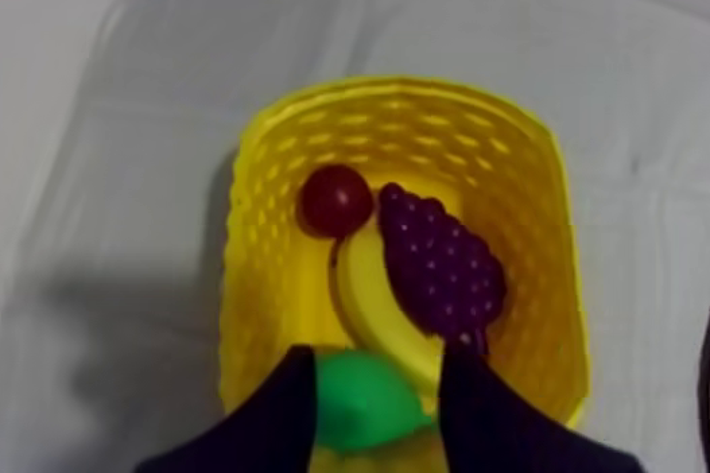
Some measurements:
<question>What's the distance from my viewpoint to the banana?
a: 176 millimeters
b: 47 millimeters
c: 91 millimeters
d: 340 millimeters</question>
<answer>d: 340 millimeters</answer>
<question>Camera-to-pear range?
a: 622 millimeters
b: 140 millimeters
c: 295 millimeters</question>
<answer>c: 295 millimeters</answer>
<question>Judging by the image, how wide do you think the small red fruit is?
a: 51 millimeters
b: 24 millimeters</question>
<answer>a: 51 millimeters</answer>
